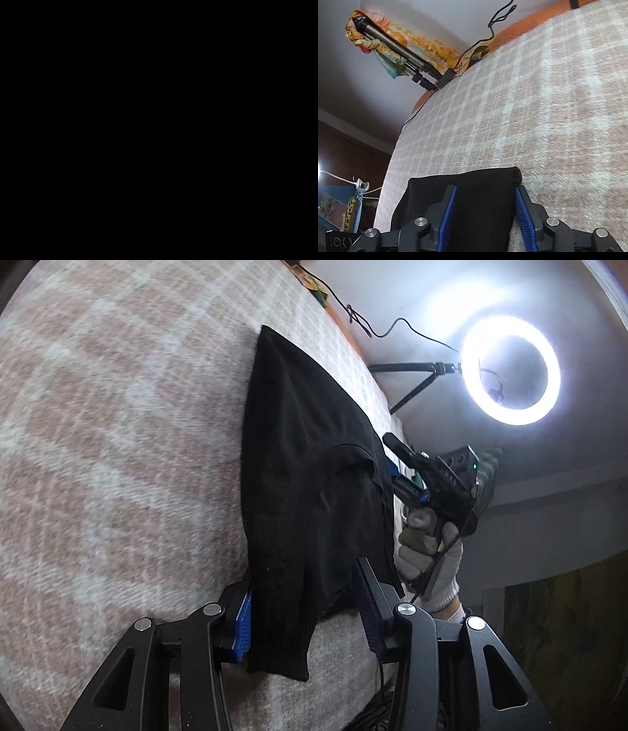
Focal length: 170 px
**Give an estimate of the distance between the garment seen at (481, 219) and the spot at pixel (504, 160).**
around 5.3 cm

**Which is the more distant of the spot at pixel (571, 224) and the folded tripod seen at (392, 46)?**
the folded tripod seen at (392, 46)

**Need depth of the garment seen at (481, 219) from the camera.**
around 11.6 cm

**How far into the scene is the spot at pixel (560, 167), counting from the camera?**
around 9.9 cm

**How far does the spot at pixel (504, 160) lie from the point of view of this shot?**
around 14.1 cm

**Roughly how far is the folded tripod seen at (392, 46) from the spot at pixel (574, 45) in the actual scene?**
around 38.2 cm

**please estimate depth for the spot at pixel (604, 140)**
around 8.2 cm

